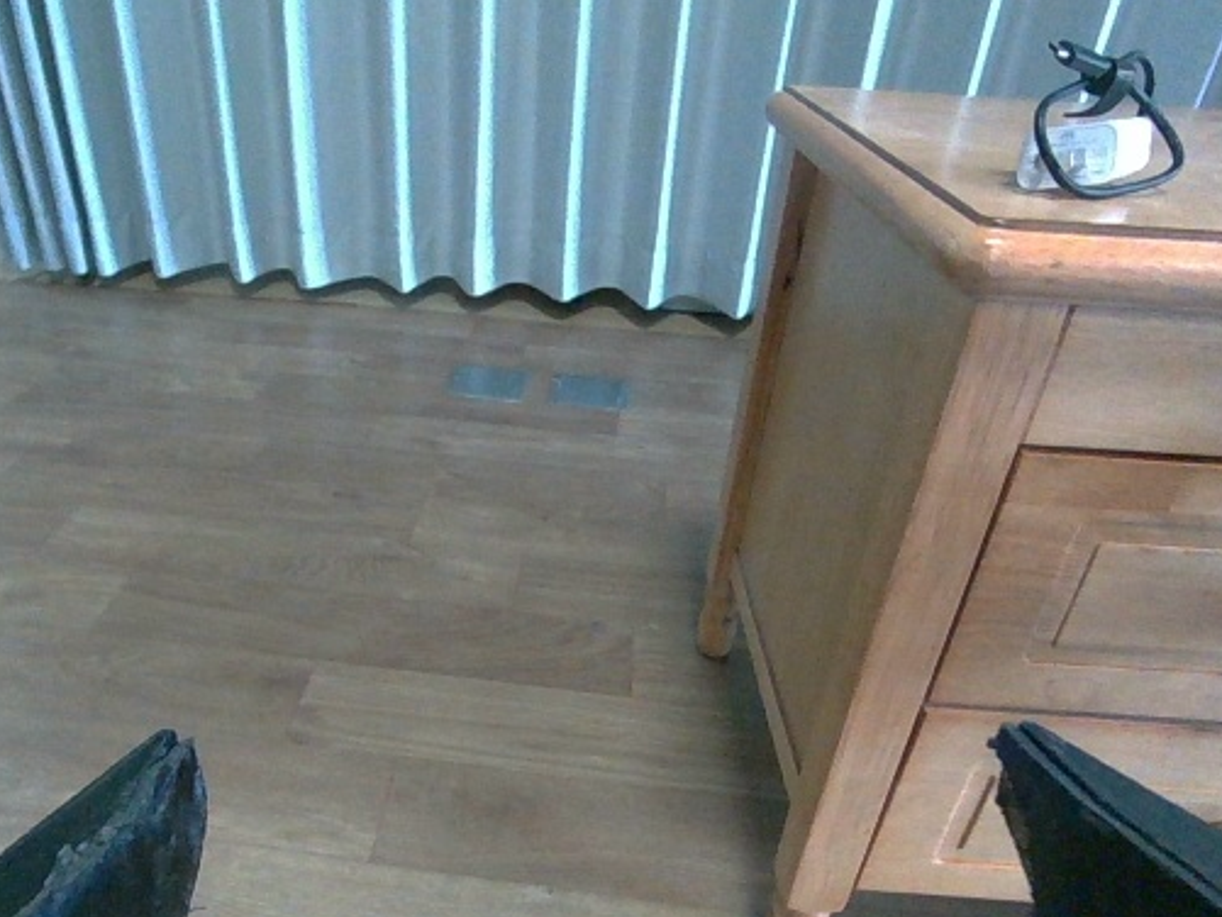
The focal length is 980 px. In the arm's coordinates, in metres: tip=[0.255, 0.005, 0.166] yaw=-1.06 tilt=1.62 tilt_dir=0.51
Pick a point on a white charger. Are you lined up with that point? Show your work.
White charger: pixel (1096, 154)
Spot straight below the gripper: below the picture
Gap right in the picture ≈ 0.243 m
Gap up in the picture ≈ 0.359 m
Picture right, in the arm's axes = (cos(yaw), sin(yaw)) = (cos(-1.06), sin(-1.06)) = (0.489, -0.872)
Picture up, in the arm's axes = (-sin(yaw), cos(yaw)) = (0.872, 0.489)
Move = gap right · picture right + gap up · picture up = 0.243 · (0.489, -0.872) + 0.359 · (0.872, 0.489) = (0.432, -0.036) m
Target = tip + move = (0.255, 0.005) + (0.432, -0.036) = (0.687, -0.031) m
Length of the move = √(0.432² + (-0.036)²) = 0.433 m
Lined up (within 0.02 m)? 0.433 ≥ 0.02, so no
